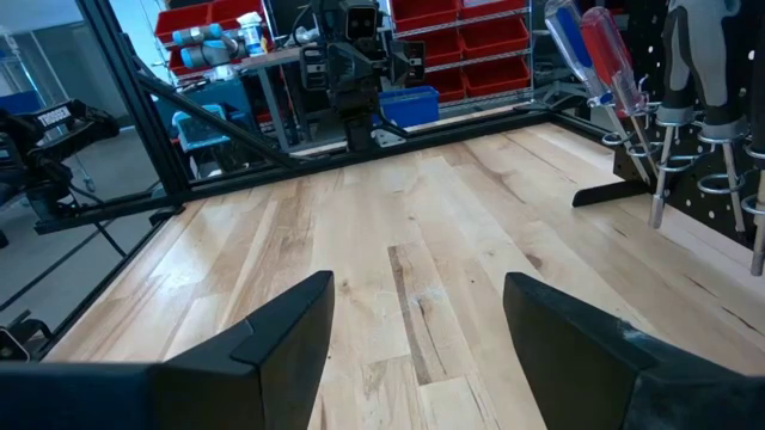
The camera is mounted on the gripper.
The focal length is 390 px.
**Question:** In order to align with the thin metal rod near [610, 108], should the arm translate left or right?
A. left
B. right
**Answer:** B. right

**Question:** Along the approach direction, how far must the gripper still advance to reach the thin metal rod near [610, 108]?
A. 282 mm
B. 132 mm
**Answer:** A. 282 mm

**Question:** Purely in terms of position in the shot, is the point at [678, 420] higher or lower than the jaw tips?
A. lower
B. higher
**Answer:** A. lower

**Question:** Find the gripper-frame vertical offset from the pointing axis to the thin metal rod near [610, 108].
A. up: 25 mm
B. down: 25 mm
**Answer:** A. up: 25 mm

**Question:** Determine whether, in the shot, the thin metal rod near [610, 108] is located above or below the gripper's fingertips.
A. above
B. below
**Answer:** A. above

